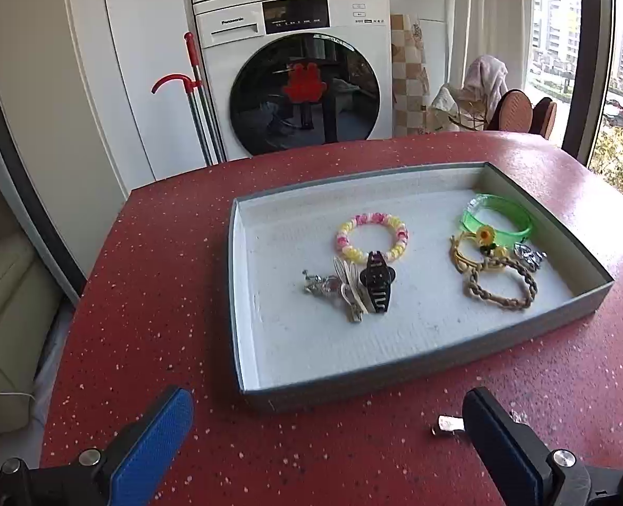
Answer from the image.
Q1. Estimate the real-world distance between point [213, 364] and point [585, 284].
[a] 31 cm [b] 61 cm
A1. a

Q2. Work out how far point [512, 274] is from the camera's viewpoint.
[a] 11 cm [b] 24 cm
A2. b

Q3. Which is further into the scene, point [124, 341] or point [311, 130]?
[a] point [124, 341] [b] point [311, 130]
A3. b

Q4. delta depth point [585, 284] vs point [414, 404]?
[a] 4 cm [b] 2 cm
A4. a

